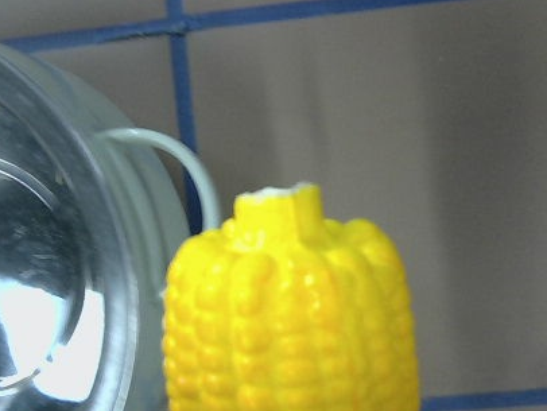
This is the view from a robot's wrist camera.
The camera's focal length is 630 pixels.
The point at x=43, y=113 is more remote from the camera than the point at x=334, y=259 by 13.3 cm.
In this image, the depth of the point at x=505, y=16 is roughly 36.5 cm.
In this image, the depth of the point at x=415, y=51 is roughly 36.8 cm.
The camera is separated from the point at x=439, y=227 by 36.9 cm.
The point at x=155, y=34 lies at a distance from the point at x=505, y=16 of about 20.1 cm.
The point at x=155, y=34 appears at a camera distance of 37.3 cm.
Looking through the camera, the point at x=460, y=134 is about 36.8 cm away.
